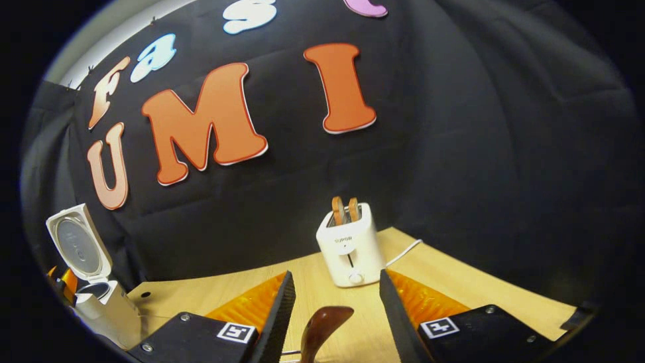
Input: Let me know the depth of the dark wooden spoon at (x=319, y=334). Answer in centimetres. Just the number.
Output: 12.4
Input: Let me know the depth of point (x=256, y=229). Answer in centimetres. Just the number.
Output: 58.3
Input: Let me know the depth of point (x=296, y=211). Answer in centimetres. Just the number.
Output: 59.0
